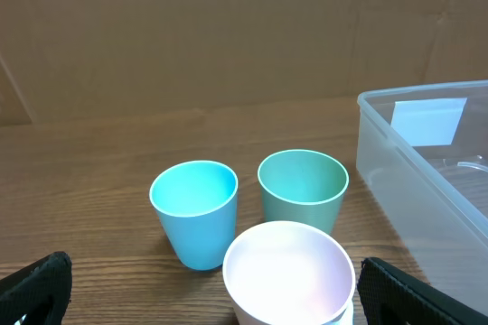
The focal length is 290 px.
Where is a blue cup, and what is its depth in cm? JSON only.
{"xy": [193, 189], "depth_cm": 29.0}
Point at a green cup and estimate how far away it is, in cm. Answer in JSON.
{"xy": [304, 179], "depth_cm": 29.4}
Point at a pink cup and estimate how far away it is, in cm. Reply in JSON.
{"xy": [287, 266], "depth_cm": 21.9}
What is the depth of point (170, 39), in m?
0.527
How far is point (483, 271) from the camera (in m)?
0.188
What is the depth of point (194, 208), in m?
0.299
